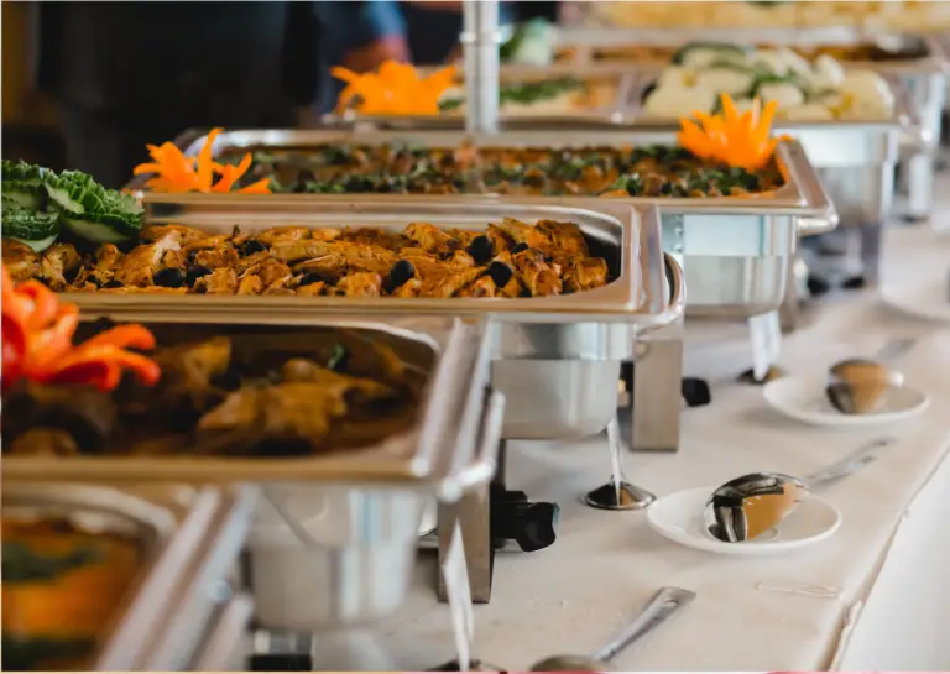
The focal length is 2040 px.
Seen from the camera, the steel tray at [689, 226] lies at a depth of 1.8 m.
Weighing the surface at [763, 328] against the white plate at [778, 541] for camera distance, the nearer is the white plate at [778, 541].
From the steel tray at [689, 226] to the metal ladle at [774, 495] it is 0.3 m.
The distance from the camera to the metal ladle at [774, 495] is 1.6 m.
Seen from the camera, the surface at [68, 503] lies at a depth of 1.2 m.
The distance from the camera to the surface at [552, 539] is 1.6 m.
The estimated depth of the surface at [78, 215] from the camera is 1.7 m.
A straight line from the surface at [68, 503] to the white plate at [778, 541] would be 0.6 m long.
